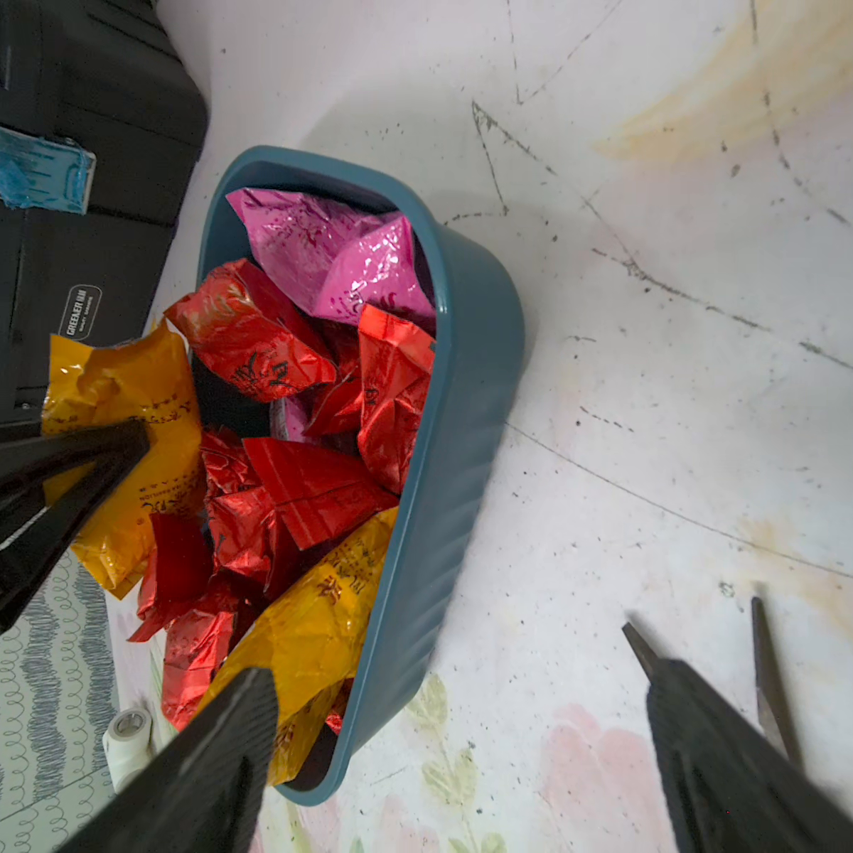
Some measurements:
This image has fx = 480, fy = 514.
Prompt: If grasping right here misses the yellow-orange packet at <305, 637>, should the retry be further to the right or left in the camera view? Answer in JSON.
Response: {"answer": "left"}

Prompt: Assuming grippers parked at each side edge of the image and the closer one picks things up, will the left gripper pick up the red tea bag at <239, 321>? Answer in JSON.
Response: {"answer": "yes"}

